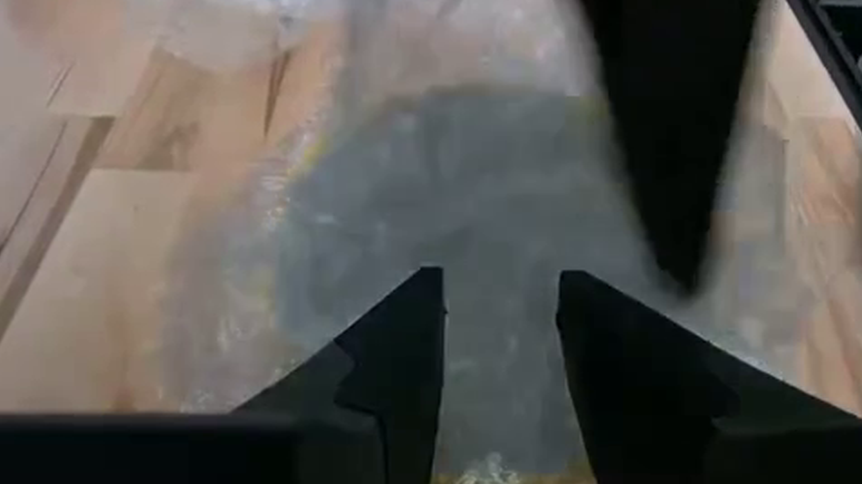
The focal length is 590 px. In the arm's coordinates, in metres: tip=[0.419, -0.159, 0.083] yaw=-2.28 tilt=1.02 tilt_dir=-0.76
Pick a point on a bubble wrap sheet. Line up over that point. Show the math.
Bubble wrap sheet: at (442, 171)
Spot straight below the gripper: (469, 428)
Offset right in the image ≈ -0.009 m
Offset up in the image ≈ 0.098 m
Image right, in the arm's axes = (cos(yaw), sin(yaw)) = (cos(-2.28), sin(-2.28)) = (-0.651, -0.759)
Image up, in the arm's axes = (-sin(yaw), cos(yaw)) = (0.759, -0.651)
Move = offset right * image right + offset up * image up = -0.009 * (-0.651, -0.759) + 0.098 * (0.759, -0.651) = (0.080, -0.057) m
Goal = tip + move = (0.419, -0.159) + (0.080, -0.057) = (0.499, -0.216) m
Length of the move = sqrt(0.080^2 + (-0.057)^2) = 0.098 m
Lined up to begin with (within 0.02 m)? 0.098 >= 0.02, so no
